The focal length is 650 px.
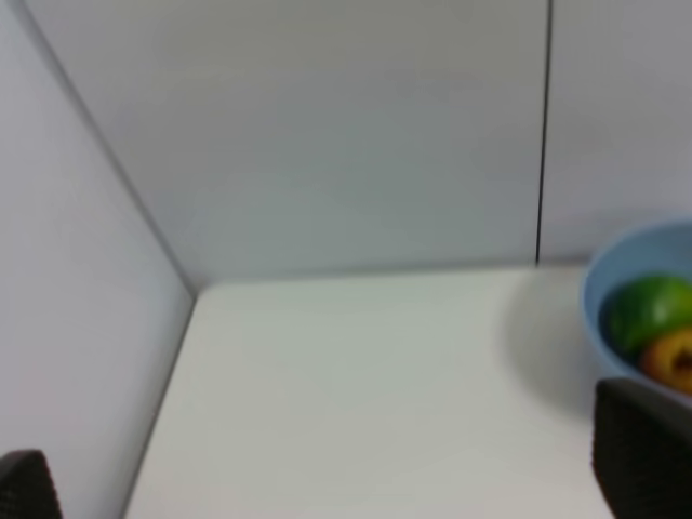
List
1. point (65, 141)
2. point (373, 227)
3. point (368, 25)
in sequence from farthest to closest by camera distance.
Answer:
point (373, 227) > point (65, 141) > point (368, 25)

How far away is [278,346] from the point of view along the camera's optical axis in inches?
26.90

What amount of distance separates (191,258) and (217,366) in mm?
152

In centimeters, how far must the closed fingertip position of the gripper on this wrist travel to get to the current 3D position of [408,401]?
50.4

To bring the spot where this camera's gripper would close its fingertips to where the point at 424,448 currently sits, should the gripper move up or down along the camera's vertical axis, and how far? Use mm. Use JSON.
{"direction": "down", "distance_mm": 133}

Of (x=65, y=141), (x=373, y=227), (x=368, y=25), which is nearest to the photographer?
(x=368, y=25)

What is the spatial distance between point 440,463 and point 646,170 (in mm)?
327

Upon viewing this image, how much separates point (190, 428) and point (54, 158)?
27.5cm

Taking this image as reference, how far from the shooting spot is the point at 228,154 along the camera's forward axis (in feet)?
2.098

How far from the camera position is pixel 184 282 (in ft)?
2.625

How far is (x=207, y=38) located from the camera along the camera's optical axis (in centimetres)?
54.6

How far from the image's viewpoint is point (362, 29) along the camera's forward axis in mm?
527

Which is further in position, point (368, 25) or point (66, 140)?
point (66, 140)

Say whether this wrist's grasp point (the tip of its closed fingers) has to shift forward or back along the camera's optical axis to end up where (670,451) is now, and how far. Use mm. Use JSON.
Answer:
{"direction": "back", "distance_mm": 19}

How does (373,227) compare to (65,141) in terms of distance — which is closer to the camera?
(65,141)

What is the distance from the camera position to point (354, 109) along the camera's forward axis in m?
0.588

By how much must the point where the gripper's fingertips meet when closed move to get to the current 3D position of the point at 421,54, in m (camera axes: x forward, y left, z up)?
(0.417, -0.053, 0.202)

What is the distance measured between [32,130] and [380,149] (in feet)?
0.984

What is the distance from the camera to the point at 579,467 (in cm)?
54.9

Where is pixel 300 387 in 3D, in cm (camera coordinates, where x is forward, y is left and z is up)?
(64.3, 5.1, -12.2)

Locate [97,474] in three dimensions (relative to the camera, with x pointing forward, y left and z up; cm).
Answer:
(61.6, 23.6, -19.6)

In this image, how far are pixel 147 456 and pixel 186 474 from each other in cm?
4.5

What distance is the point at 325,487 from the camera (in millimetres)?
567

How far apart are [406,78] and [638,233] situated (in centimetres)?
25.4

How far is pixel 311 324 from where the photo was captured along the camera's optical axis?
2.287ft

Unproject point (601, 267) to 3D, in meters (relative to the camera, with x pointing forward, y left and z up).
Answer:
(0.597, -0.226, -0.004)

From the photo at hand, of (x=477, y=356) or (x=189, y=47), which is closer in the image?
(x=189, y=47)
